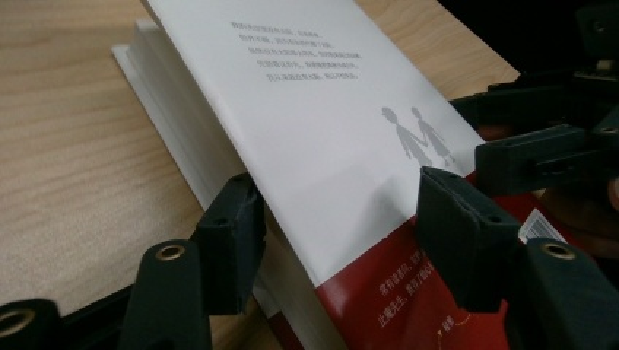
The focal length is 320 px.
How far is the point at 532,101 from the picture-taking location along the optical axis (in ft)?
0.61

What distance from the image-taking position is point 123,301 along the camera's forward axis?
0.06 m

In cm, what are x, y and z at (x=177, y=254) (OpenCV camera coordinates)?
(-2.7, 1.6, 6.4)

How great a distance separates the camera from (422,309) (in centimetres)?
8.5

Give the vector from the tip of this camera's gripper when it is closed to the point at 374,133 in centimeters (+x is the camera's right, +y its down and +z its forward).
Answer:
(1.5, -2.4, 0.6)

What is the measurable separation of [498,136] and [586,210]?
6.1 centimetres

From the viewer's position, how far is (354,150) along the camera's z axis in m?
0.10

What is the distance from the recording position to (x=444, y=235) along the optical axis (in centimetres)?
7.8

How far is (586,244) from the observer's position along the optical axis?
178mm

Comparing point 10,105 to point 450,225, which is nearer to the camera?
point 450,225

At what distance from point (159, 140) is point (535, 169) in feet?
0.48

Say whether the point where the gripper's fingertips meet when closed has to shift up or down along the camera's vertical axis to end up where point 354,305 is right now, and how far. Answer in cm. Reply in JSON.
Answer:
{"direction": "down", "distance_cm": 2.4}

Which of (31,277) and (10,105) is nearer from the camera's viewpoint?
(31,277)

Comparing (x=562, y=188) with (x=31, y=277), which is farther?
(x=562, y=188)

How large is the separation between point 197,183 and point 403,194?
7.9cm

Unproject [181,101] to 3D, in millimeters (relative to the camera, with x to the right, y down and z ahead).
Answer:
(-46, -27, 114)

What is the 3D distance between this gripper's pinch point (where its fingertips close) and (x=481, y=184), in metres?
0.06

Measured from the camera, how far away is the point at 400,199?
0.343ft

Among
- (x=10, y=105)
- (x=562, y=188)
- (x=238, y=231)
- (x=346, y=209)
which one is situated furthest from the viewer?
(x=562, y=188)

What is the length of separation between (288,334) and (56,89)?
130 mm

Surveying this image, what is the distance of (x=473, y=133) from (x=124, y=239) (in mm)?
181

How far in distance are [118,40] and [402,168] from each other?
0.483ft

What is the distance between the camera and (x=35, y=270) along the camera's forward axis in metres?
0.09

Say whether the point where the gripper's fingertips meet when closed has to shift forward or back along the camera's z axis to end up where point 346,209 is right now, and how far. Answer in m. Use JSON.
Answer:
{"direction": "back", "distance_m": 0.024}

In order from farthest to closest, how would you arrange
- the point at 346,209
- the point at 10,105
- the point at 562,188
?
the point at 562,188
the point at 10,105
the point at 346,209

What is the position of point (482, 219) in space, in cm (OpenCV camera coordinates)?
(3.5, 0.9, 6.4)

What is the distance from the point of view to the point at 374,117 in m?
0.13
